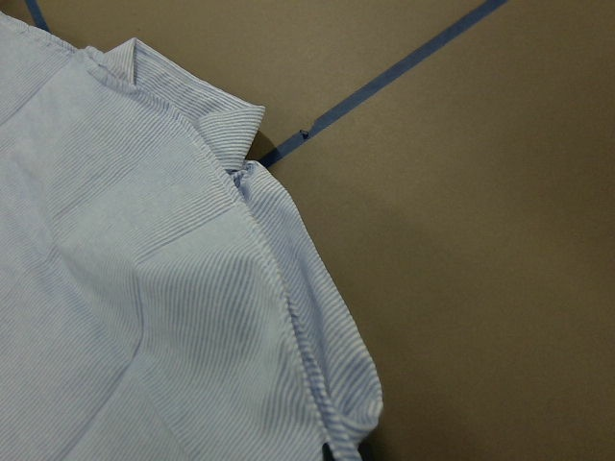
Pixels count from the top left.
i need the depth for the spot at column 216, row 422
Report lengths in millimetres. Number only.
223
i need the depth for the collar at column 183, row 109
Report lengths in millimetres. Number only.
317
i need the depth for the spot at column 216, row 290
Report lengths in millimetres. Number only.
229
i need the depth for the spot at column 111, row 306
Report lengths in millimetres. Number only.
267
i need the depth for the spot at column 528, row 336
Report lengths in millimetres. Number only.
227
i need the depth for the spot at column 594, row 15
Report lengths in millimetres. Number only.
280
